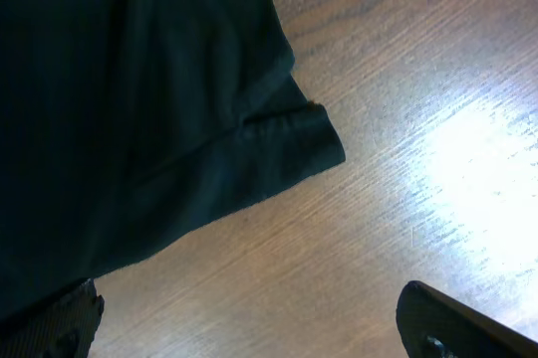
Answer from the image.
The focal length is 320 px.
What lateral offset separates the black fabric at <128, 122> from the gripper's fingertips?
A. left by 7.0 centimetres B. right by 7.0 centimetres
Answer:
A. left by 7.0 centimetres
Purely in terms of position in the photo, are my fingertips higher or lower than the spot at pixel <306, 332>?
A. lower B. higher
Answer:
B. higher
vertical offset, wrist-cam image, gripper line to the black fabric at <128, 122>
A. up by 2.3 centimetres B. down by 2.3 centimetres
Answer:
A. up by 2.3 centimetres
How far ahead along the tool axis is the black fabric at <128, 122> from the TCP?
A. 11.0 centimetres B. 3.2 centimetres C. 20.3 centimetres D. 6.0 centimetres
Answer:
A. 11.0 centimetres
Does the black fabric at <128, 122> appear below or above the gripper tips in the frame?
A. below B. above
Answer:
B. above
